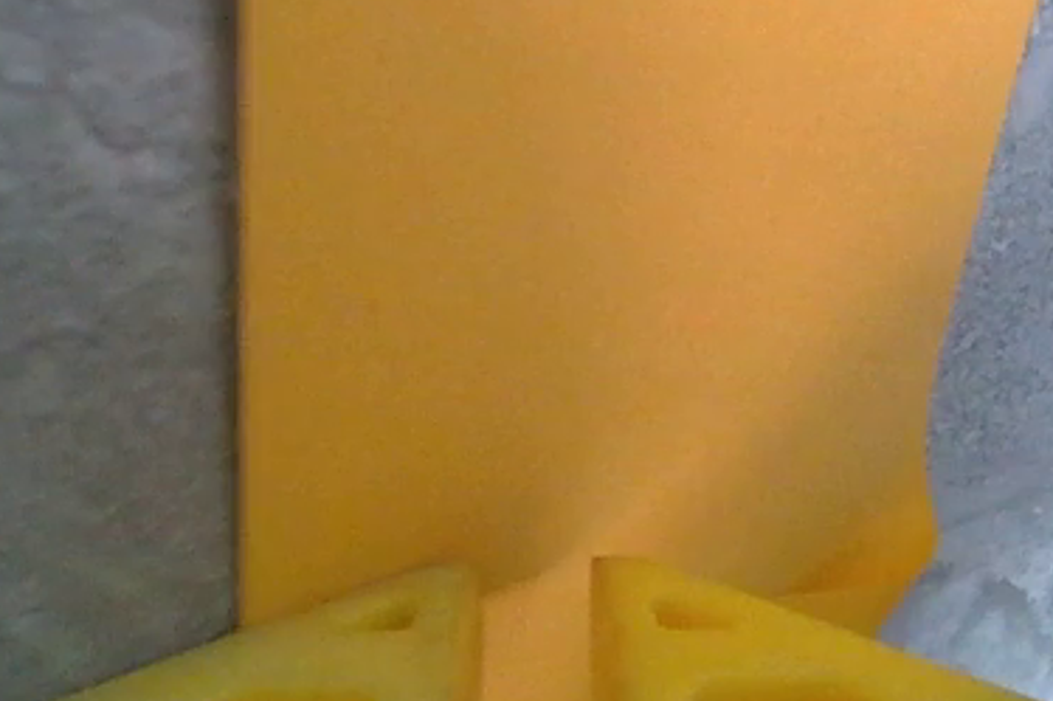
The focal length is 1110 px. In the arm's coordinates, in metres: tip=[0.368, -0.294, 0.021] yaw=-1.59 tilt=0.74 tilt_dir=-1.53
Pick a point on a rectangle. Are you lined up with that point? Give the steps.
Rectangle: at (640, 91)
Where the gripper would land if lowered straight down: (505, 602)
Error right in the image: about 0.013 m
Error up in the image: about 0.043 m
Image right, in the arm's axes = (cos(yaw), sin(yaw)) = (cos(-1.59), sin(-1.59)) = (-0.019, -1.000)
Image up, in the arm's axes = (-sin(yaw), cos(yaw)) = (1.000, -0.019)
Move = error right * image right + error up * image up = 0.013 * (-0.019, -1.000) + 0.043 * (1.000, -0.019) = (0.043, -0.014) m
Target = tip + move = (0.368, -0.294) + (0.043, -0.014) = (0.411, -0.308) m
Length of the move = sqrt(0.043^2 + (-0.014)^2) = 0.045 m
Lined up (within 0.02 m)? 0.045 >= 0.02, so no
